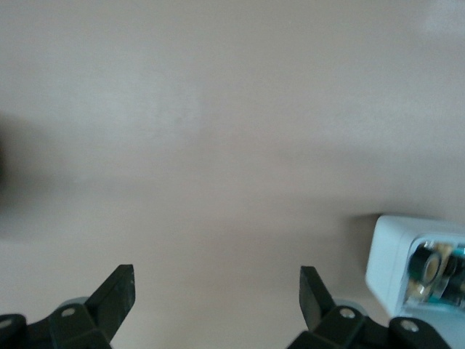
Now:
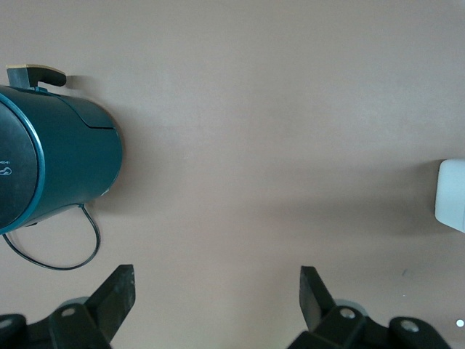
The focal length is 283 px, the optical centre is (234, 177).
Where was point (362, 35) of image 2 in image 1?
[296, 52]
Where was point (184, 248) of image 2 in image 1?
[70, 282]
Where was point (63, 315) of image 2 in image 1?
on the gripper
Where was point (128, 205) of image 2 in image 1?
[3, 226]
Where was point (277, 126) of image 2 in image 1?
[185, 152]
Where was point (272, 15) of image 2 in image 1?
[186, 15]
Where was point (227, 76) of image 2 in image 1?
[126, 86]
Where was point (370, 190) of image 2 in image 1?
[292, 241]
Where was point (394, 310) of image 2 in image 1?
out of view
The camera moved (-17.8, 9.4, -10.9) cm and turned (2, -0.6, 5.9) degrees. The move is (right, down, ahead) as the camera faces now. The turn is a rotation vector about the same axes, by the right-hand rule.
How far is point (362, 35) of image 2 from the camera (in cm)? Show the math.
In image 1: (296, 52)
Lens distortion: small
Without the rotation = (296, 52) rotated by (-2, 0.6, -5.9) degrees = (286, 58)
Shift in x = 286 − 362 = -76 px
Pixels from centre = 286 − 234 = 52 px
Depth = (focal length × move right − pixels from centre × move ahead) / shift = (283 × (-17.8) − 52 × (-10.9)) / (-76) = (-5037.4 − (-566.8)) / (-76) = -4470.6 / (-76) = 58.8 cm
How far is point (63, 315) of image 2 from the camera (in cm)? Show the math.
In image 1: it moves with the camera, so can't triangulate
Depth ≈ 10.2 cm
